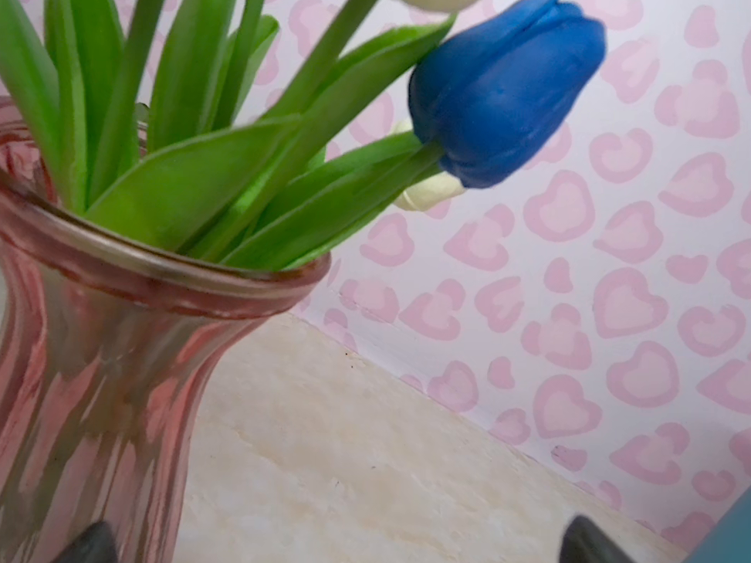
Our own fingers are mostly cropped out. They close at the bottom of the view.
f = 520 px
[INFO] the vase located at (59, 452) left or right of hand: left
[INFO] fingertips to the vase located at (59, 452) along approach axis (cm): 4
